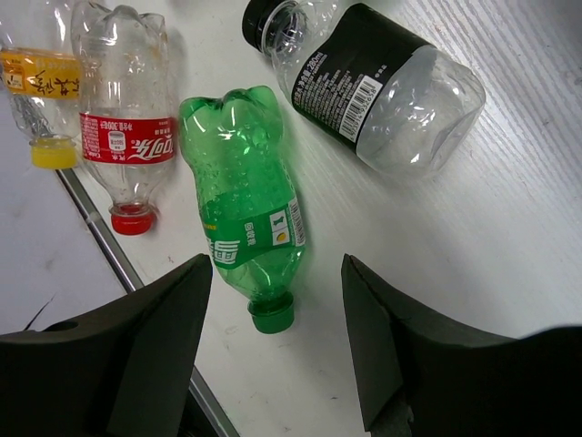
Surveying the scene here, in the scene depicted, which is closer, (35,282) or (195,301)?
(195,301)

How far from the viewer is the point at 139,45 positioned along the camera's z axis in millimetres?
226

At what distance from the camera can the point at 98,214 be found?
13.11 inches

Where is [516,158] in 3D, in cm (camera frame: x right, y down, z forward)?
(12.3, -3.5, 19.2)

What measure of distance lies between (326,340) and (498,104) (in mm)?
186

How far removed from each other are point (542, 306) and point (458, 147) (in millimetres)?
103

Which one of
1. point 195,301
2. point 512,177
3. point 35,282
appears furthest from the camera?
point 35,282

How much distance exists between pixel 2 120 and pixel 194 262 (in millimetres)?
350

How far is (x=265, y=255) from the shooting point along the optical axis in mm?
220

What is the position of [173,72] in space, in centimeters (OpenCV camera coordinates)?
(-9.0, -11.5, 26.8)

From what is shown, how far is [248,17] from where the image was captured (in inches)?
7.83

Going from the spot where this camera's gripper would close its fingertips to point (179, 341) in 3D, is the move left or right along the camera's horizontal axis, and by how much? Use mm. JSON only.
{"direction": "left", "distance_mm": 28}

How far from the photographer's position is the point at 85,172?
32.4 centimetres

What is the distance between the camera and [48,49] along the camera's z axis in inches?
12.20

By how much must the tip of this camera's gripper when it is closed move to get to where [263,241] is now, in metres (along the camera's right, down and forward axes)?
(-0.010, -0.006, 0.060)

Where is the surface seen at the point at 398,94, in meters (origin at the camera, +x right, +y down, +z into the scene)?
(0.046, -0.056, 0.153)

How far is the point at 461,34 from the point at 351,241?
0.134m

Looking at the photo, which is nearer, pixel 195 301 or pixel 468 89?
pixel 195 301

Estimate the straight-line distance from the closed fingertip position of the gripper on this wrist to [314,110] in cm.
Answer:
7.9

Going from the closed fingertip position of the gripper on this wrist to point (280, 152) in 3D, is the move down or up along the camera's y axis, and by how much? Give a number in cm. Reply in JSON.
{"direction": "up", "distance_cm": 5.9}

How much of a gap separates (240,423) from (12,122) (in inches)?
14.10

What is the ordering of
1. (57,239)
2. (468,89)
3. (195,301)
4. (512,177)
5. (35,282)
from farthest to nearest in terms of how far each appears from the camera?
(35,282) > (57,239) > (512,177) > (468,89) > (195,301)

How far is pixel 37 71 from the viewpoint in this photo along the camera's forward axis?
0.255 meters

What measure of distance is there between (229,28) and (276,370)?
0.255 metres

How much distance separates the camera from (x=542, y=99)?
0.600 ft

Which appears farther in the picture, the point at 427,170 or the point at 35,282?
the point at 35,282

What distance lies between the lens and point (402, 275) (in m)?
0.229
